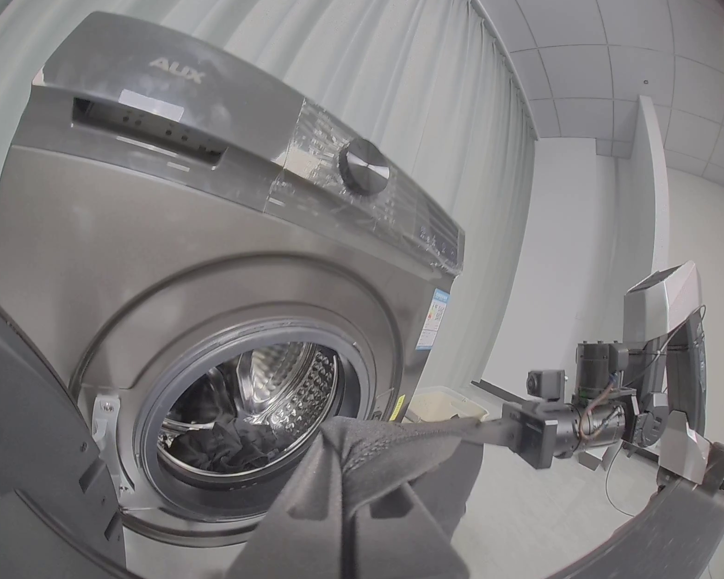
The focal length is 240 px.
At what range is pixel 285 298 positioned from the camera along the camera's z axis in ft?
0.749

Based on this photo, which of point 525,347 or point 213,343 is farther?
point 525,347

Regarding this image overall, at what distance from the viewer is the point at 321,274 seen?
247 mm

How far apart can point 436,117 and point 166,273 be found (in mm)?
1219

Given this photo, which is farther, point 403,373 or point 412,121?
point 412,121

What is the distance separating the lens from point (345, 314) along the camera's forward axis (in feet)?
0.947

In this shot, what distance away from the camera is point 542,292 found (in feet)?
6.686

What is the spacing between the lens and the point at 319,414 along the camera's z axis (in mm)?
418

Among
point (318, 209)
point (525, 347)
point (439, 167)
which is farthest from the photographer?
point (525, 347)

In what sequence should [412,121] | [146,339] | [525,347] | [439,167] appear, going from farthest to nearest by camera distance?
[525,347], [439,167], [412,121], [146,339]

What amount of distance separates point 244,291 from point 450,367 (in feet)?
5.559

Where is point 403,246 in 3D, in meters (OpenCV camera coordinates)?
(0.054, -0.055, 0.307)

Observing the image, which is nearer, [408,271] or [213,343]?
[213,343]

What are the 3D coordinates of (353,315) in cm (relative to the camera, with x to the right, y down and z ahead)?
(-1.1, 3.3, 29.7)

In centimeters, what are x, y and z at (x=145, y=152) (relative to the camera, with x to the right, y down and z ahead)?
(-14.4, -9.6, 11.1)

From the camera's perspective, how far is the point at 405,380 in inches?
16.36

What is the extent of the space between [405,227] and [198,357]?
0.267m

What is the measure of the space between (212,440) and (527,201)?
2.940 metres

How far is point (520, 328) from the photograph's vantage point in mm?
2120

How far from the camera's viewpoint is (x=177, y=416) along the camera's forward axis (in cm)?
43.5

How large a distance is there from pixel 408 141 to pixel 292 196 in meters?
0.888

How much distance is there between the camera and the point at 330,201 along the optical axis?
217 millimetres

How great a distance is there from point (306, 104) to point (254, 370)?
1.786 feet
